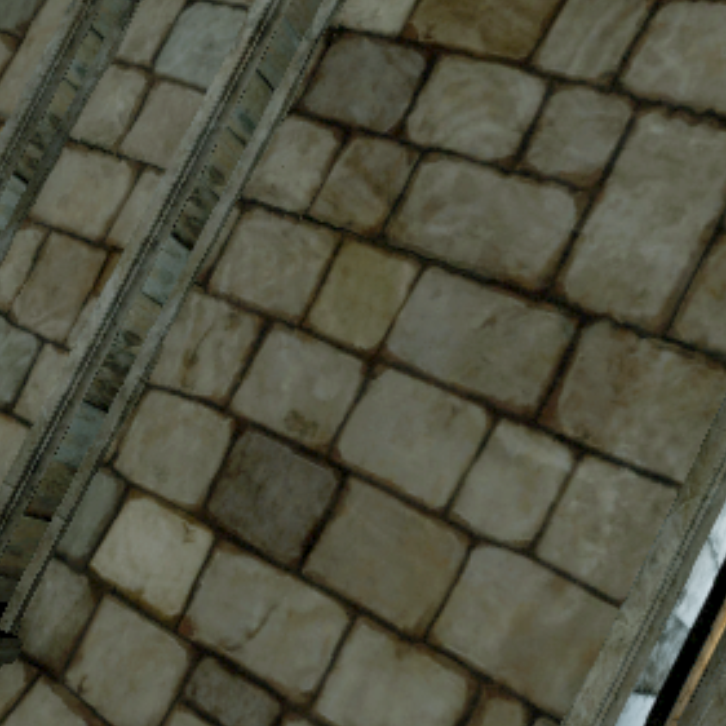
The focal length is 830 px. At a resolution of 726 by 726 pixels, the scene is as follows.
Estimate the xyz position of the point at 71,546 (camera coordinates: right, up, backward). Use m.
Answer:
(-1.02, -0.67, -2.99)

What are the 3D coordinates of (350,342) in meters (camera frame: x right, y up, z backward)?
(-0.03, 0.04, -2.77)

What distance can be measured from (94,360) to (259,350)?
2.40ft

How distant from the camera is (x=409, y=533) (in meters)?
2.42

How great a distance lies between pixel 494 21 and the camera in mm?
2990

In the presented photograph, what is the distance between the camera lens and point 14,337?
348cm

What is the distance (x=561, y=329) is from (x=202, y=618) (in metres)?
1.44

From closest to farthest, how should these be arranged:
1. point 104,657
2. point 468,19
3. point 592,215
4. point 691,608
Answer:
1. point 691,608
2. point 592,215
3. point 104,657
4. point 468,19

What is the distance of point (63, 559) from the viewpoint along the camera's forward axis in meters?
2.99

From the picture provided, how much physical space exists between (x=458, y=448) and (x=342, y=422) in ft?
1.36

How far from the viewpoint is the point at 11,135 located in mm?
3908

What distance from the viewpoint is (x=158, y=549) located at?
2.81 meters

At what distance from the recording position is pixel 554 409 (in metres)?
2.36

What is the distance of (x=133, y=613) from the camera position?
109 inches

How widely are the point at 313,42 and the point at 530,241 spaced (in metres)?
1.23

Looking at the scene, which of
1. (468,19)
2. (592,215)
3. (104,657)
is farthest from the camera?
(468,19)

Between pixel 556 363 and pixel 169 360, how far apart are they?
1411 millimetres

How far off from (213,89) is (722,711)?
9.28 feet

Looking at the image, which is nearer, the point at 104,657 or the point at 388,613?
the point at 388,613

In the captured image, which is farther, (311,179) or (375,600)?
(311,179)

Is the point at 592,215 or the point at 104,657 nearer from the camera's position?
the point at 592,215

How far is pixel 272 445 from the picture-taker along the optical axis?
9.03ft

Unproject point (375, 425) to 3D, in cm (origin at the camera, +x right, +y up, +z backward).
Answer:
(5, -21, -261)
